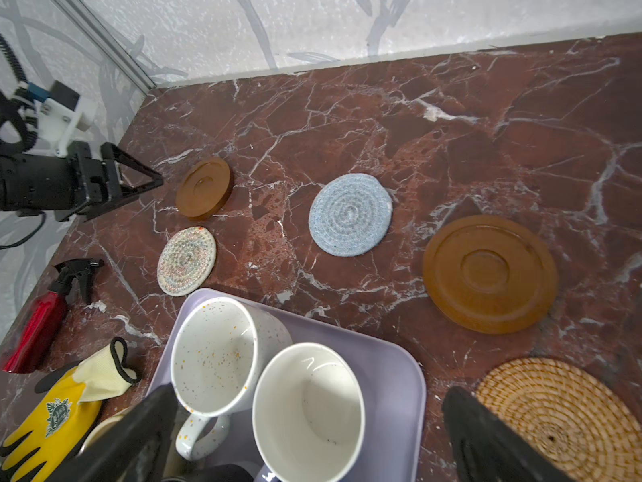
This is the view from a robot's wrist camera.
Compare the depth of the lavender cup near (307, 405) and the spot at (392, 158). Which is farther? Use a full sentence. For the lavender cup near (307, 405) versus the spot at (392, 158), the deeper object is the spot at (392, 158).
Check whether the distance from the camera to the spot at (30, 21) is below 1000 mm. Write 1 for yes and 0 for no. 1
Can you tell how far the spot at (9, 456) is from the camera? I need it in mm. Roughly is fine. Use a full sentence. The camera's distance to the spot at (9, 456) comes out to 338 mm.
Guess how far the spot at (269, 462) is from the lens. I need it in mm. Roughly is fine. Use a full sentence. From where the picture was taken, the spot at (269, 462) is about 190 mm away.
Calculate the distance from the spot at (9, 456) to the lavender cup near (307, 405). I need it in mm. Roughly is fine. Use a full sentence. The lavender cup near (307, 405) lies at a distance from the spot at (9, 456) of about 428 mm.
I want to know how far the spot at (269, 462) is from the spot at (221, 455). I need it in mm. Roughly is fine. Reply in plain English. Straight-line distance, the spot at (269, 462) to the spot at (221, 455): 136 mm.
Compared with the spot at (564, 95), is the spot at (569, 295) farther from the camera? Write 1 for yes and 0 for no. 0
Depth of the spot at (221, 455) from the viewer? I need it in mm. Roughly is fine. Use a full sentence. The estimated depth of the spot at (221, 455) from the camera is 284 mm.
